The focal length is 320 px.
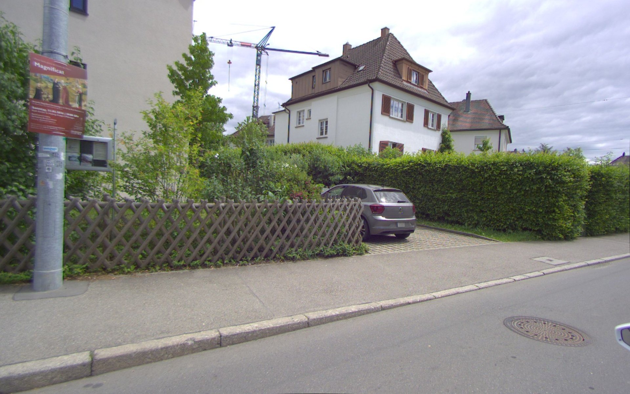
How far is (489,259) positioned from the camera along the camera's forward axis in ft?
23.2

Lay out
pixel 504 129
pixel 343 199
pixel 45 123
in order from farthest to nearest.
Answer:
pixel 504 129 → pixel 343 199 → pixel 45 123

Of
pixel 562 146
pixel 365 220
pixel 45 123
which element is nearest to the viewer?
pixel 45 123

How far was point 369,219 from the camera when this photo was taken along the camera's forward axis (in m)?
8.08

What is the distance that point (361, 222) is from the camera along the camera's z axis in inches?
286

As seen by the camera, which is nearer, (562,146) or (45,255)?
(45,255)

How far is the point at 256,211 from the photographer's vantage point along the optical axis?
552 centimetres

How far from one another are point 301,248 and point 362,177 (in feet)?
33.0

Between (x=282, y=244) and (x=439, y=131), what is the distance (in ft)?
76.6

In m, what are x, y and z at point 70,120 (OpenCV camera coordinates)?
(-3.04, -0.93, 3.97)

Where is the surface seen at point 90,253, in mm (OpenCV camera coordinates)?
(-3572, 814, 5075)

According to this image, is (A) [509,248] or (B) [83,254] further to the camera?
(A) [509,248]

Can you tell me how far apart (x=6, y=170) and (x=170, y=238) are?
232cm

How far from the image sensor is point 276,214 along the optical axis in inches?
230

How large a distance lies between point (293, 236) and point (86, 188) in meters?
3.77

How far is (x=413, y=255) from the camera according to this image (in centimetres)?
685

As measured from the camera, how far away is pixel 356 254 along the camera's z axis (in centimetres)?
662

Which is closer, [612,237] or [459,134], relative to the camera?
[612,237]

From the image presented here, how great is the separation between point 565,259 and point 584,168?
17.0 ft

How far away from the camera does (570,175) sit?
419 inches

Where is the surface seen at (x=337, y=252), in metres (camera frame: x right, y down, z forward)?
(0.42, 1.05, 6.66)

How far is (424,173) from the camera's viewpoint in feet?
42.5

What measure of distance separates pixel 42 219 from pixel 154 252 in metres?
1.64
